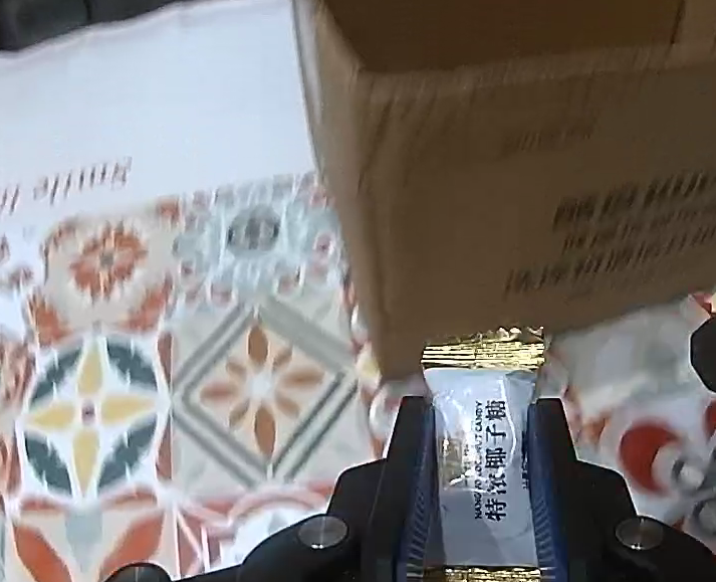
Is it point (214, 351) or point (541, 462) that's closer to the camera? point (541, 462)
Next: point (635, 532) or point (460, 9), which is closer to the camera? point (635, 532)
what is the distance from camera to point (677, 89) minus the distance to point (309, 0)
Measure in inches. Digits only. -1.0
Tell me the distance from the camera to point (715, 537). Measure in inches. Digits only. 8.3
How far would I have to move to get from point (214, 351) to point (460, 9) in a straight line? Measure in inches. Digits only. 8.4
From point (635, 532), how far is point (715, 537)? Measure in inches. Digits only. 7.3
